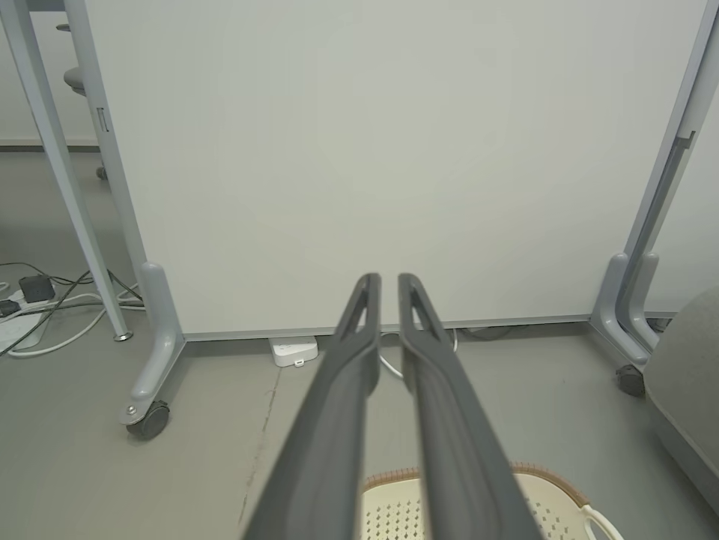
- the spot at pixel <694, 337> camera distance: 47.2 cm
- camera range gap the spot at pixel <25, 308> over the spot at pixel <502, 187>: 31.5 cm
- the spot at pixel <690, 130> camera distance: 60.1 cm
- distance the spot at pixel <424, 125> to the spot at pixel <240, 233>: 37.7 cm
- dist the spot at pixel <25, 308> to the spot at pixel <642, 149>: 143.9 cm
- true distance the spot at pixel <690, 130> to the spot at pixel <502, 187>: 38.0 cm
